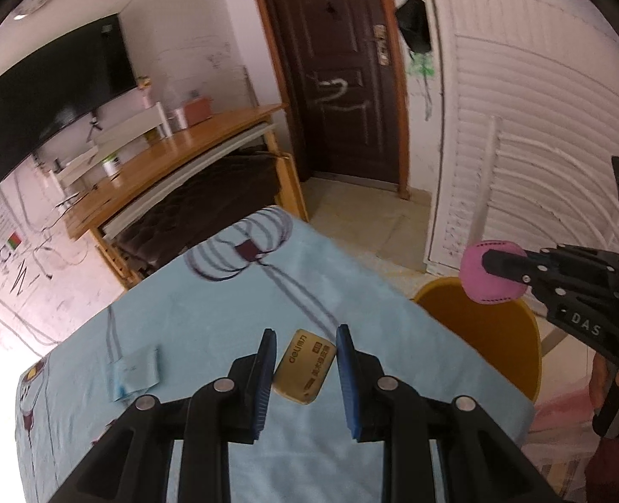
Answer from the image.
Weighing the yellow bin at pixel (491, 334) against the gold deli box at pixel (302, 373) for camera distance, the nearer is the gold deli box.
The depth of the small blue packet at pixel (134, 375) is 19 centimetres.
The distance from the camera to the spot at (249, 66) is 157 centimetres.
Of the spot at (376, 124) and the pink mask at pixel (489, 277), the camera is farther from the spot at (376, 124).
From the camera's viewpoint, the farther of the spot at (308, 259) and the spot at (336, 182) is the spot at (336, 182).
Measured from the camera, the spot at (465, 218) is 87 centimetres away.
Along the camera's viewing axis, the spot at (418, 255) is 126 centimetres out.
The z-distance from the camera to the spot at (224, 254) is 31 centimetres.
